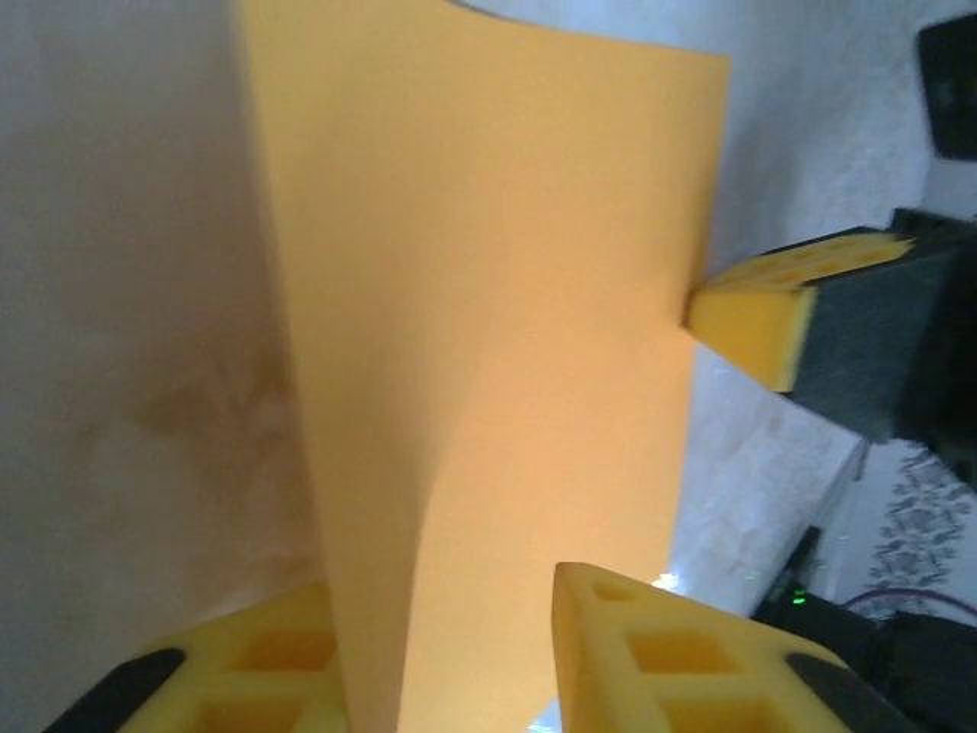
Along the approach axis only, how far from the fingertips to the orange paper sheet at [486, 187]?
50 mm.
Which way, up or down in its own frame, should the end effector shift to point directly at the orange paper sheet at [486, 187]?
Up.
